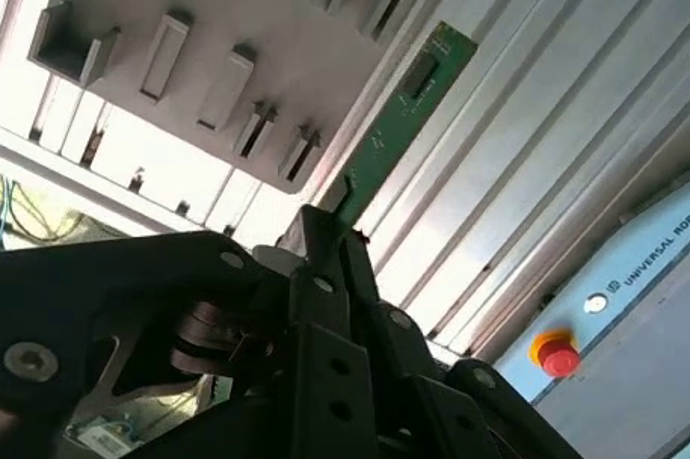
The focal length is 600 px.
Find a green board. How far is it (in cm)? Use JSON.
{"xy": [449, 50], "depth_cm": 15.9}
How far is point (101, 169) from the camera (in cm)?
45.0
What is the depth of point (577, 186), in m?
0.448
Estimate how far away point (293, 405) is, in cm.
8.3
